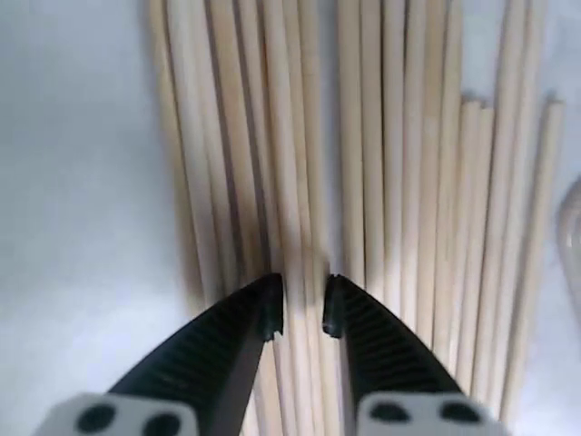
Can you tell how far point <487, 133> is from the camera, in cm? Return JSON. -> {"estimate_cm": 12.8}
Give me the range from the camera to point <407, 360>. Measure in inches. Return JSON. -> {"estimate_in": 3.6}
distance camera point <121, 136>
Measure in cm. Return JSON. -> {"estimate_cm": 10.7}
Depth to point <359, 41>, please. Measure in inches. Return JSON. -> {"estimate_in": 4.4}
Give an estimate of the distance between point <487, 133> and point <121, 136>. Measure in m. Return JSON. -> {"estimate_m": 0.107}
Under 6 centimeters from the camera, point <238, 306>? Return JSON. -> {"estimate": false}
